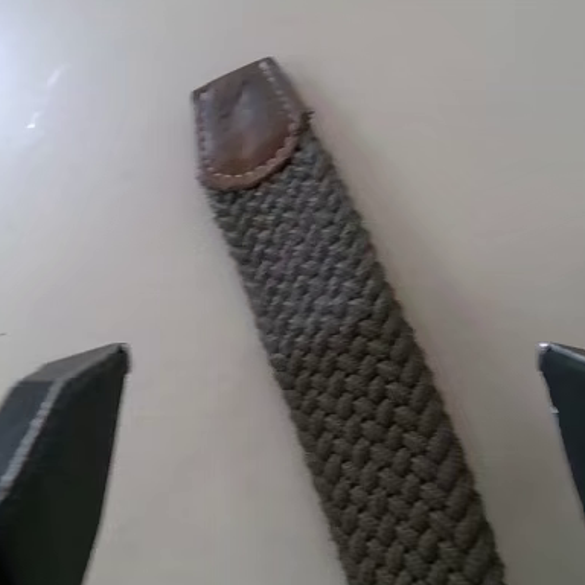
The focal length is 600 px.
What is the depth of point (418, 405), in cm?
12.2
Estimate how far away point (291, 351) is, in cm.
13.9
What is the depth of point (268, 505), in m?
0.132
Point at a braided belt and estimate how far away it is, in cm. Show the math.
Position in the image: (354, 436)
Endpoints: (289, 412), (425, 364)
Span in pixels = √((425 - 289)² + (412 - 364)²) = 144 px
Physical span ≈ 3.1 cm
Distance = focal length · physical span / span in pixels = 600 · 3.1 / 144 = 12.9 cm
